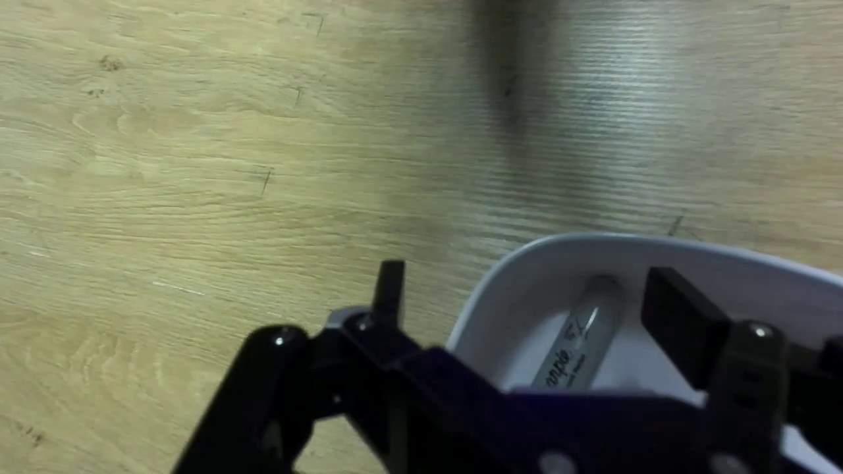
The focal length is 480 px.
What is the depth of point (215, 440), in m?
0.081
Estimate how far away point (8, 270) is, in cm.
35.9
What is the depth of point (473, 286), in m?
0.255
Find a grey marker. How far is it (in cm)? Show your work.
Location: (577, 342)
Edges: (562, 327), (606, 350)
Apparent span = √((606 − 562)² + (350 − 327)²) = 50 px
Real span ≈ 2.1 cm
Distance = focal length × real span ÷ apparent span = 480 × 2.1 ÷ 50 = 20.2 cm
